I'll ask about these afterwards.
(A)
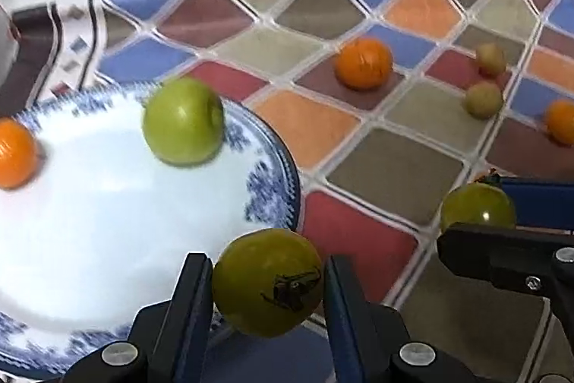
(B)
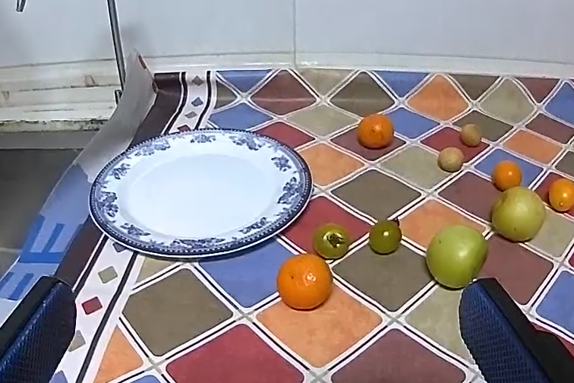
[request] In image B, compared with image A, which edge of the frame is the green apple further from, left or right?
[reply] left
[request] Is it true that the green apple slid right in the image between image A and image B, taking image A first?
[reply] yes
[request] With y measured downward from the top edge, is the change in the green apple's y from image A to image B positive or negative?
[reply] positive
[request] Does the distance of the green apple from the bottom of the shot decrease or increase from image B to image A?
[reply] increase
